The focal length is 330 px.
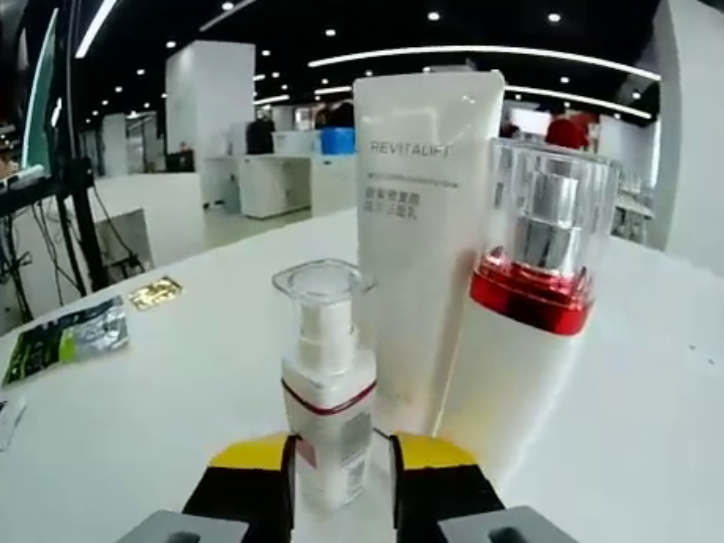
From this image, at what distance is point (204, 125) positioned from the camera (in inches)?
145.13

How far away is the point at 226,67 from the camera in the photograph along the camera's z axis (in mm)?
3674

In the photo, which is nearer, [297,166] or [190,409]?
[190,409]

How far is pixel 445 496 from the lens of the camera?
0.07 m

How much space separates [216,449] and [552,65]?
6089mm

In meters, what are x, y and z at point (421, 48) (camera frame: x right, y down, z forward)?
(0.980, -3.488, 4.310)

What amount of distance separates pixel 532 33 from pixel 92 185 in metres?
4.87

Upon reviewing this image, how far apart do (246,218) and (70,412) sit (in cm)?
372.8

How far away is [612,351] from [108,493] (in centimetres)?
41.9

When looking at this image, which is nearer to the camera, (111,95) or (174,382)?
(174,382)

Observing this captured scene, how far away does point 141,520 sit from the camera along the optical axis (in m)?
0.11

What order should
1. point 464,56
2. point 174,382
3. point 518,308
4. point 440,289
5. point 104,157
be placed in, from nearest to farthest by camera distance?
point 518,308 → point 440,289 → point 174,382 → point 104,157 → point 464,56

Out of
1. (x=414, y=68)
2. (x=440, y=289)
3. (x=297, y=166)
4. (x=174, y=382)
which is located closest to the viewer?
(x=440, y=289)

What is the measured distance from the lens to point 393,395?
138 millimetres

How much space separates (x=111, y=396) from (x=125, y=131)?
5905mm

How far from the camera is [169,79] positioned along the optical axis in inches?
143.39

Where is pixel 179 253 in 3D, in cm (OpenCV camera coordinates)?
(-109.2, -12.1, 178.9)

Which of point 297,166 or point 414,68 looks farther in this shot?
point 414,68

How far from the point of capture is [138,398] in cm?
19.2

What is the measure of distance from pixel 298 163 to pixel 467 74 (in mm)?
3758

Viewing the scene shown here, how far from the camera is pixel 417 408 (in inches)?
5.25

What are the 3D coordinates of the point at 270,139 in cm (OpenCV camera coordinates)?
(-98.1, -145.9, 337.1)

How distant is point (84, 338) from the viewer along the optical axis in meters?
0.24
